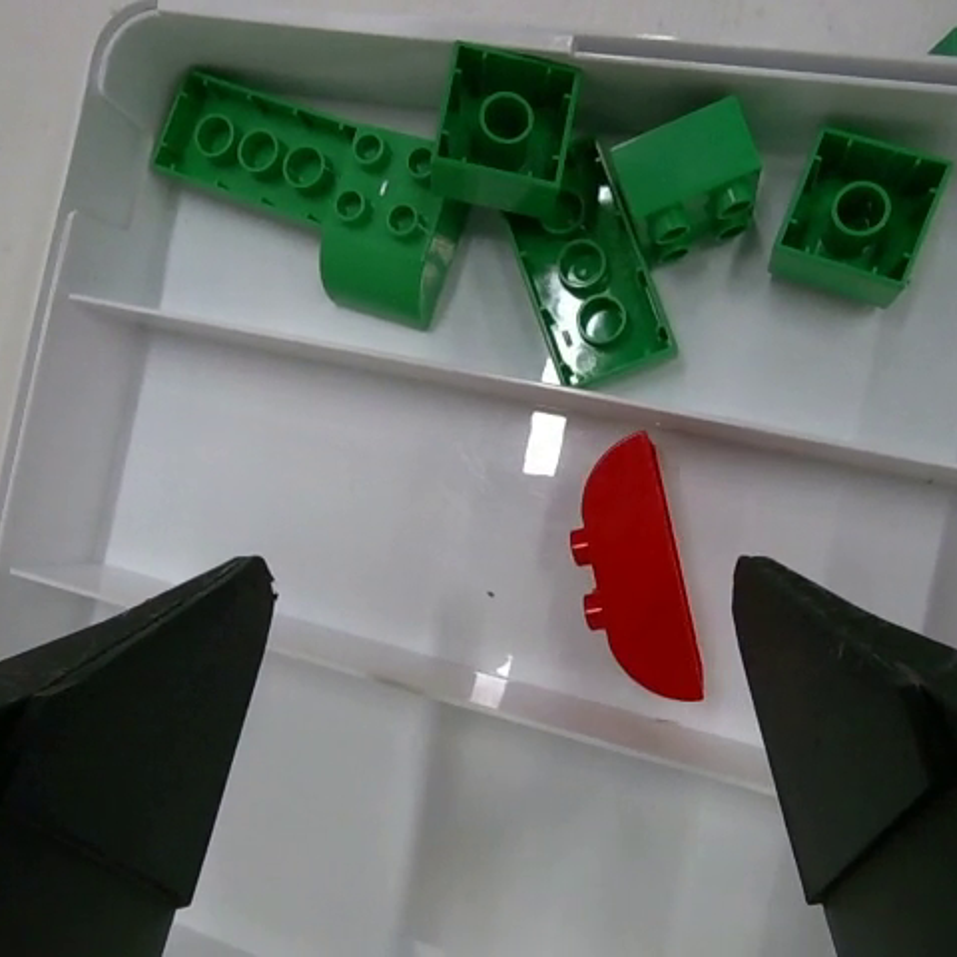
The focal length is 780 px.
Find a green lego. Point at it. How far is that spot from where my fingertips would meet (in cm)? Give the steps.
Where the fingertips would meet: pixel (495, 574), depth ≈ 14.9 cm
Green lego: pixel (868, 194), depth ≈ 18.5 cm
Ahead = object depth - fingertip depth = 18.5 - 14.9 = 3.6 cm
Right of the fingertips ≈ 8.7 cm
Down from the fingertips ≈ -8.7 cm
Total distance = √(ahead² + right² + down²) = √(3.6² + 8.7² + (-8.7)²) = 12.8 cm
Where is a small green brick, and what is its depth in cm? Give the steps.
Pixel: (686, 178)
Edge pixels: (627, 209), (758, 155)
Size in pixels = √((758 - 627)² + (209 - 155)²) = 142 px
Real size ≈ 3.2 cm
Depth = focal length · real size / size in pixels = 780 · 3.2 / 142 = 17.6 cm
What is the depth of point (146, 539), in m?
0.246
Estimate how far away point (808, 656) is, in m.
0.111
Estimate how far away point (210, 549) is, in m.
0.241
